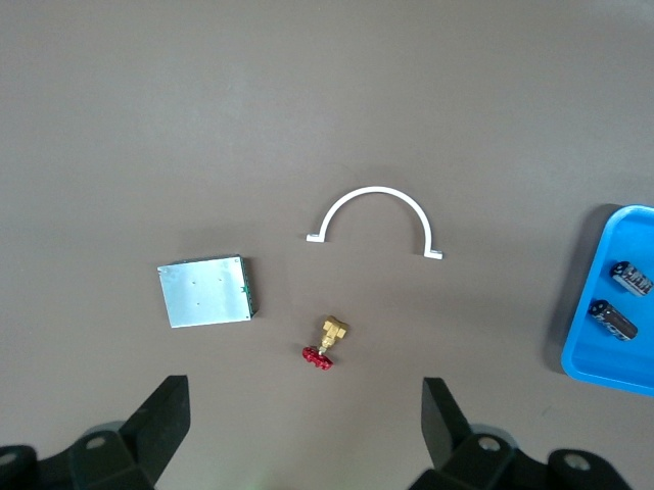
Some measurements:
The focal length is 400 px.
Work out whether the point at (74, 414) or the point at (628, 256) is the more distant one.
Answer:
The point at (74, 414)
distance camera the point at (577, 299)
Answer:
58.7 centimeters
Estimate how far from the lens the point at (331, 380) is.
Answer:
64.3 centimeters
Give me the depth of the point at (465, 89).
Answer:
54.8 centimeters
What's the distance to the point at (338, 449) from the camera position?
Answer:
66.4 centimeters
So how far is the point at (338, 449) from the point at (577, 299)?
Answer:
44.9 centimeters
